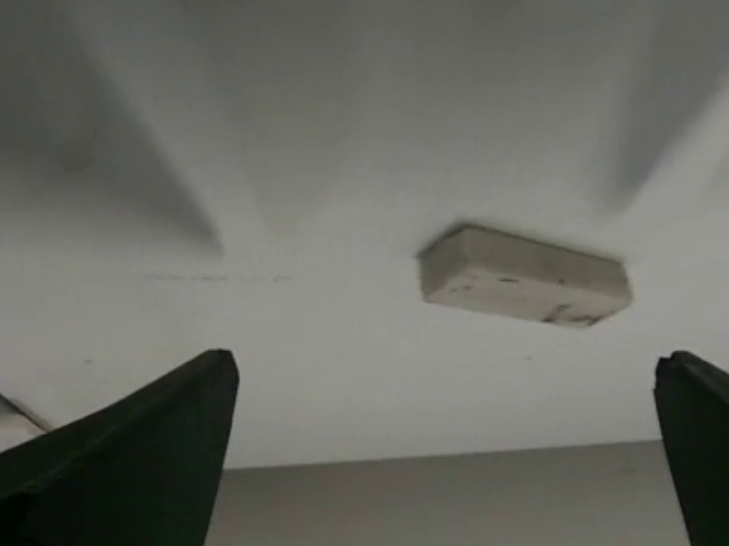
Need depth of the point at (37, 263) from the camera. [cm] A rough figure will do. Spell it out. Seventeen centimetres.
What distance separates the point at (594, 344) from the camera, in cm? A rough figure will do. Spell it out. Twenty-five centimetres.
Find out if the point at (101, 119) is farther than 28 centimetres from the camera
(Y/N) N.
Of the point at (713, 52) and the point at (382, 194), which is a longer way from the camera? The point at (382, 194).
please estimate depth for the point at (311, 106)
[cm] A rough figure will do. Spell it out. Twelve centimetres.
